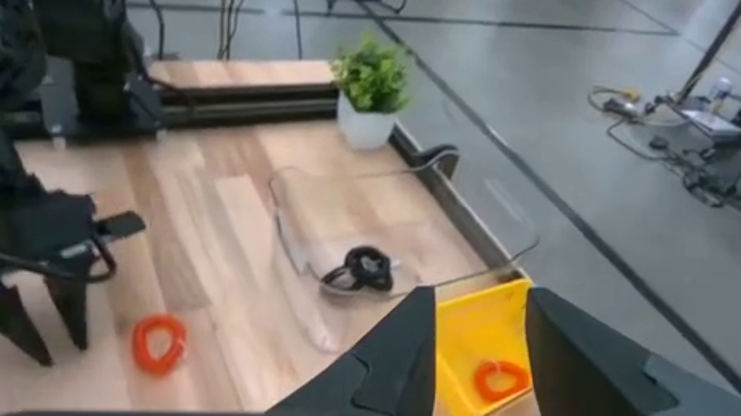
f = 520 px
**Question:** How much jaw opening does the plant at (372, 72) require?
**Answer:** 9.6 centimetres wide.

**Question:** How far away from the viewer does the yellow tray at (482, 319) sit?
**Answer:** Depth: 55.5 centimetres.

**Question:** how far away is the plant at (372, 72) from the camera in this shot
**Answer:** Somewhere near 66.6 centimetres.

